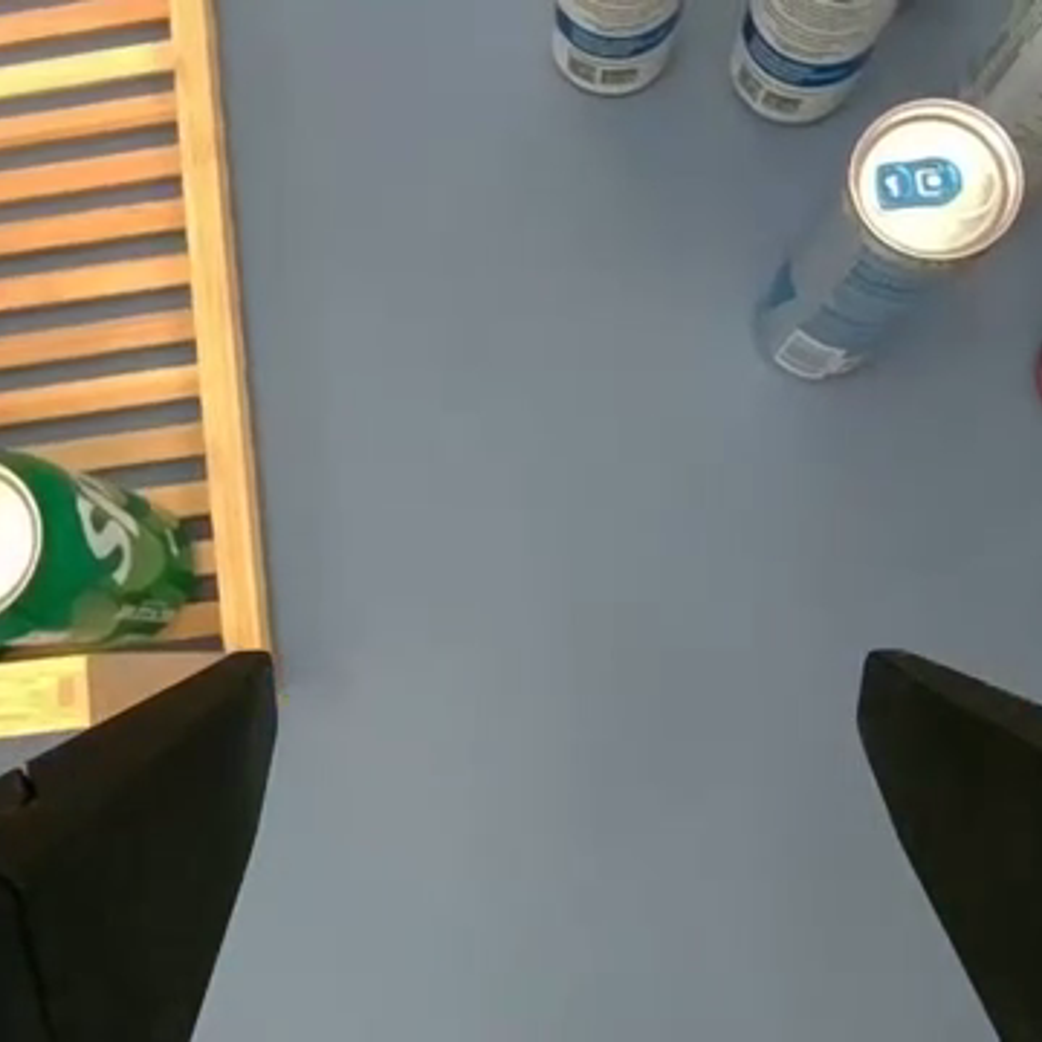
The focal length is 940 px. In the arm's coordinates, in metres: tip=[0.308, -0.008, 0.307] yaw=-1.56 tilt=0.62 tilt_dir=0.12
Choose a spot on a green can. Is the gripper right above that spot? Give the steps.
Green can: pixel (33, 560)
Where the gripper would land: (569, 761)
Offset right in the image ≈ -0.162 m
Offset up in the image ≈ 0.057 m
Image right, in the arm's axes = (cos(yaw), sin(yaw)) = (cos(-1.56), sin(-1.56)) = (0.011, -1.000)
Image up, in the arm's axes = (-sin(yaw), cos(yaw)) = (1.000, 0.011)
Move = offset right × image right + offset up × image up = -0.162 × (0.011, -1.000) + 0.057 × (1.000, 0.011) = (0.055, 0.163) m
Goal = tip + move = (0.308, -0.008) + (0.055, 0.163) = (0.363, 0.155) m
Distance to move = √(0.055² + 0.163²) = 0.172 m
Lined up (within 0.02 m)? 0.172 ≥ 0.02, so no
